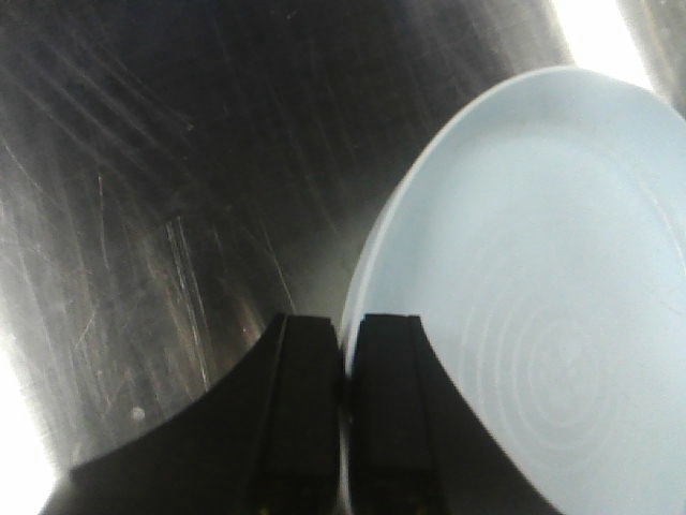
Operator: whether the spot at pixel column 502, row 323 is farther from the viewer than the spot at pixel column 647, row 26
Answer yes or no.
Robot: no
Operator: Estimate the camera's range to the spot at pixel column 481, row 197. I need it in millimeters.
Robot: approximately 150 millimeters
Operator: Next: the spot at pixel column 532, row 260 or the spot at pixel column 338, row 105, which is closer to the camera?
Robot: the spot at pixel column 532, row 260
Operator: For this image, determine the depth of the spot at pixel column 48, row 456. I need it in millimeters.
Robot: approximately 167 millimeters
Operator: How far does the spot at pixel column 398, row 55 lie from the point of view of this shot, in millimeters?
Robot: approximately 235 millimeters
